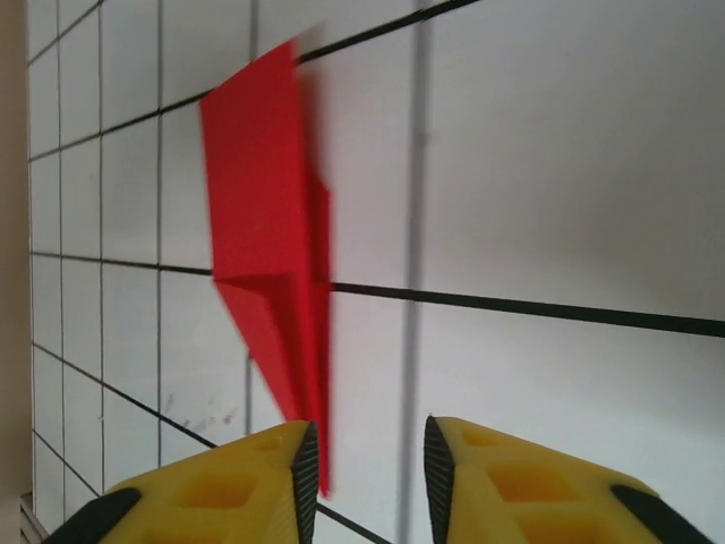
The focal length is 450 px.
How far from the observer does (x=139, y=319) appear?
12.42 inches

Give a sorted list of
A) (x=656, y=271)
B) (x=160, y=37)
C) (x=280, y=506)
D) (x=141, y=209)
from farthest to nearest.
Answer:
(x=141, y=209) > (x=160, y=37) > (x=656, y=271) > (x=280, y=506)

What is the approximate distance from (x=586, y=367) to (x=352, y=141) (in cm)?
11.9

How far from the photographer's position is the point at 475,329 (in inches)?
5.88

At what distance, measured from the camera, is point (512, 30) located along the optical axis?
0.138 meters

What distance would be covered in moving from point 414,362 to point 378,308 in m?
0.025

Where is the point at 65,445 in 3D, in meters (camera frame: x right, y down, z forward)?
(-0.292, 0.166, 0.435)

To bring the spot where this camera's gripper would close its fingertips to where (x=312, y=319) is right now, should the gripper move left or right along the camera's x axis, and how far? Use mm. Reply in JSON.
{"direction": "left", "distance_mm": 23}

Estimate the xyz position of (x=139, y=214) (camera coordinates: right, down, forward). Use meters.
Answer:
(-0.155, -0.043, 0.311)

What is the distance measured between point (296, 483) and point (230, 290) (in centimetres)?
17.0

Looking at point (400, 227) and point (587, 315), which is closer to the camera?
point (587, 315)

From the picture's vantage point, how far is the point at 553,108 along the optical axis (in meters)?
0.131

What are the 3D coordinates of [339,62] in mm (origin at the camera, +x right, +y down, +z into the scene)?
(-9, -89, 185)

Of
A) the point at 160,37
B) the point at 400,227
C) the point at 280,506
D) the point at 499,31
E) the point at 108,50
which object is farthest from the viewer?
the point at 108,50

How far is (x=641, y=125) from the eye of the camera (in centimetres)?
11.7

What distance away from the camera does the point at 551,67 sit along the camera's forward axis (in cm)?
13.1

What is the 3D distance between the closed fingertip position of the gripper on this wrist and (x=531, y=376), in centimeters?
6.7

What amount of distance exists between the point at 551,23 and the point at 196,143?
0.656 ft

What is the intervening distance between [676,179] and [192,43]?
0.848 feet

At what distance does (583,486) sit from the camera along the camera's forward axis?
63 millimetres

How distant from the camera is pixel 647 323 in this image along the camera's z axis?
117 mm

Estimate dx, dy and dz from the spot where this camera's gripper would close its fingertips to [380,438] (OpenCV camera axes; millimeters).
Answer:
(5, 29, 84)

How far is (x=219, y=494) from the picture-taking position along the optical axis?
7.2 cm

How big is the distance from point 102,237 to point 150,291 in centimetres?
9.4

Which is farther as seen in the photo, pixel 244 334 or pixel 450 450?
pixel 244 334

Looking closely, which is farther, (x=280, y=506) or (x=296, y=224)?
(x=296, y=224)

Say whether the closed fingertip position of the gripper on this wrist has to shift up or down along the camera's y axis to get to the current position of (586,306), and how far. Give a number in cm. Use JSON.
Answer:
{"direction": "up", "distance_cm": 2.6}
